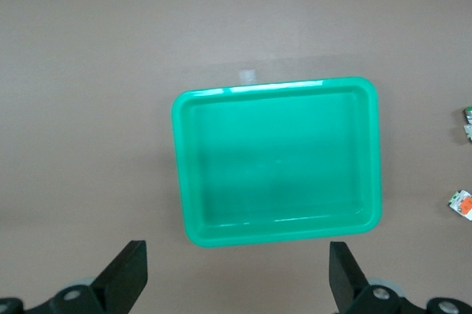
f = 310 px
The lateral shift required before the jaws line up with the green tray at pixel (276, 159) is 0.040 m right.
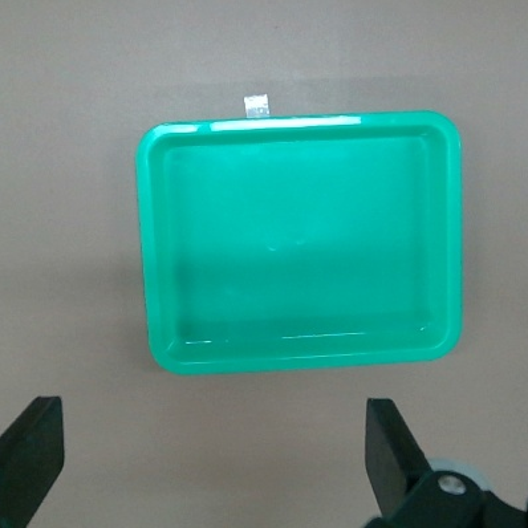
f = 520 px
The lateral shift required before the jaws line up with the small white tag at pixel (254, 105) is 0.016 m right.
